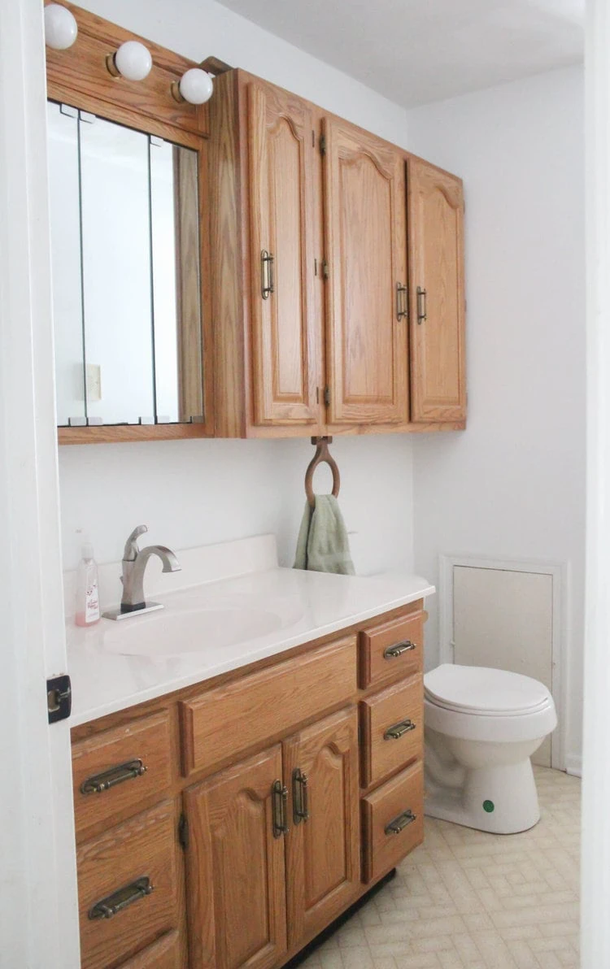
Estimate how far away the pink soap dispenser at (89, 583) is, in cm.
177.5
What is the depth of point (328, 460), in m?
2.492
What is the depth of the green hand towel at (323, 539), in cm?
240.6
